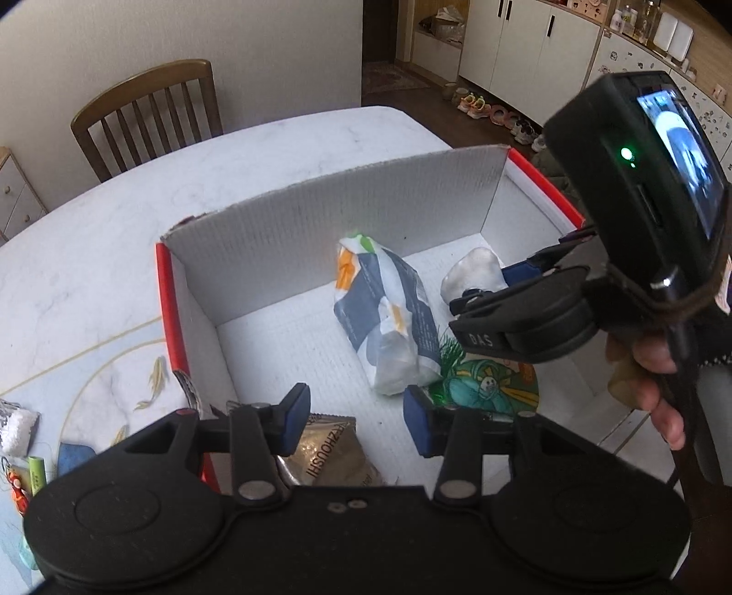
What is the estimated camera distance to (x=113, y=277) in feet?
0.975

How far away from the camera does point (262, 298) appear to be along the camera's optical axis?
268 millimetres

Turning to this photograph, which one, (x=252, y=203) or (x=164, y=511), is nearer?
(x=164, y=511)

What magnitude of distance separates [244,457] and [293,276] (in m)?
0.204

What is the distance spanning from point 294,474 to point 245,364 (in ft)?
0.381

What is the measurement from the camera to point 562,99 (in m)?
1.350

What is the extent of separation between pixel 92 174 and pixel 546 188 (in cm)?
126.9

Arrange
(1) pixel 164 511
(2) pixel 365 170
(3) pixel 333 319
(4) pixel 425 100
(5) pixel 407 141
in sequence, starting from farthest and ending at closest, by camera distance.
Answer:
(4) pixel 425 100 > (5) pixel 407 141 > (3) pixel 333 319 > (2) pixel 365 170 > (1) pixel 164 511

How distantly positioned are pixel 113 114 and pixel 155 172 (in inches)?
24.93

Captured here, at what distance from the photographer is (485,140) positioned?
5.772 ft

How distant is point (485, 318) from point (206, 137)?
1.071 m

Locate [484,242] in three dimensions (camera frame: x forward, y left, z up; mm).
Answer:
(322, -125, 70)

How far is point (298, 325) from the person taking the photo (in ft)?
0.889

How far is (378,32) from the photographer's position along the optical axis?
6.900ft

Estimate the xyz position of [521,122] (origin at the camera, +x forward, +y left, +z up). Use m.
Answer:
(1.737, -1.017, 1.197)

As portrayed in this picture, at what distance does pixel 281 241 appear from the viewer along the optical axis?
232 mm

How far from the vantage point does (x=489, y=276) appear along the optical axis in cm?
22.0

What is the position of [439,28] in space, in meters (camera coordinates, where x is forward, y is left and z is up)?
(1.835, -0.593, 2.117)

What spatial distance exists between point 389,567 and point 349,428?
15.5 centimetres

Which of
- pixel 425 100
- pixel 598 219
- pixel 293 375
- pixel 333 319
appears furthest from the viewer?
pixel 425 100

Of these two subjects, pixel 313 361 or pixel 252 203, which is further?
pixel 313 361

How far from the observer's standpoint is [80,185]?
822 millimetres
